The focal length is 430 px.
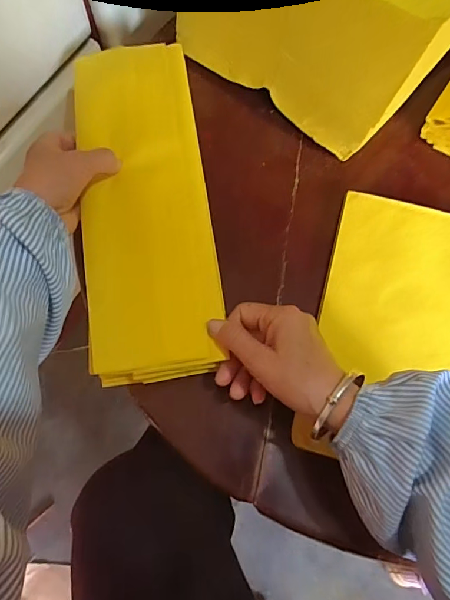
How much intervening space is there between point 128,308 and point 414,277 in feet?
0.92

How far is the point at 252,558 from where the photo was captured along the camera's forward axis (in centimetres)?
79.4

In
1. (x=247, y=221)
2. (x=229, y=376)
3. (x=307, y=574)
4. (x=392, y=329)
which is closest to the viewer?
(x=229, y=376)

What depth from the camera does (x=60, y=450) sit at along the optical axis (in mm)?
868

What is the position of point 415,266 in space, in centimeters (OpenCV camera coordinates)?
(19.1, -3.3, 43.3)

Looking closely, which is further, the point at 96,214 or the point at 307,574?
the point at 307,574

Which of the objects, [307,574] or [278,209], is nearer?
[278,209]

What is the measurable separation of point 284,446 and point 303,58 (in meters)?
0.37

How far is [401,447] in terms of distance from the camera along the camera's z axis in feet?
0.92

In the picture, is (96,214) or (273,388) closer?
(273,388)

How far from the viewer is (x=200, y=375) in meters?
0.41

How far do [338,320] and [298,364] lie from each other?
111 millimetres

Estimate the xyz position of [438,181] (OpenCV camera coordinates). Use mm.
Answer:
(255, -141, 516)

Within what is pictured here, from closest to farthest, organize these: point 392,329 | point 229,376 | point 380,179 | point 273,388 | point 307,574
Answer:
1. point 273,388
2. point 229,376
3. point 392,329
4. point 380,179
5. point 307,574

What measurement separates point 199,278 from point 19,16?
32.1 cm

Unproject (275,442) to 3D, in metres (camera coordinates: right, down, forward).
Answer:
(0.045, 0.129, 0.390)

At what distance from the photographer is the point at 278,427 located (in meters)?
0.39

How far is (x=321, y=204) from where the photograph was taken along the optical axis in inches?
18.77

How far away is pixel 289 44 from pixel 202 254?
229mm

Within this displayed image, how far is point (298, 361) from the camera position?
0.33 m

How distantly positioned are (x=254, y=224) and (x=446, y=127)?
235mm

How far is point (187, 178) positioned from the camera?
0.42 meters

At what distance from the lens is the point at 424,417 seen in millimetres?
279
